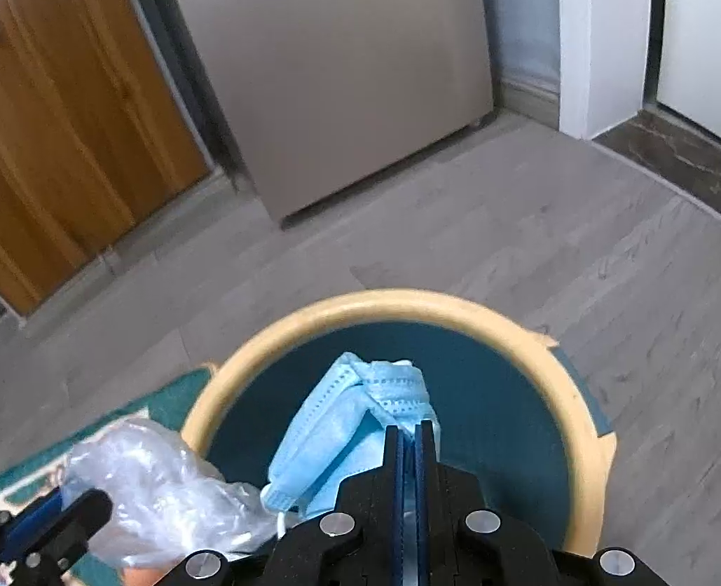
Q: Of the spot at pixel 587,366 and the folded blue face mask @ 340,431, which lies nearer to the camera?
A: the folded blue face mask @ 340,431
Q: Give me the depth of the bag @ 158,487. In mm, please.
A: about 158 millimeters
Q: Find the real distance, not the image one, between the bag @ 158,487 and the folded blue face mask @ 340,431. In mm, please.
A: about 92 millimeters
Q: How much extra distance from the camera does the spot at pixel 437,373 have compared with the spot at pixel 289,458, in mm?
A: about 163 millimeters
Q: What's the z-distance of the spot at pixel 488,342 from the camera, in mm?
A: about 259 millimeters
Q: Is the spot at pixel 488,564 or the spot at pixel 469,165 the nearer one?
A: the spot at pixel 488,564
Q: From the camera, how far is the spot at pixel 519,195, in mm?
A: about 738 millimeters
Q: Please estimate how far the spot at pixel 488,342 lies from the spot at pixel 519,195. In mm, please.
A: about 563 millimeters
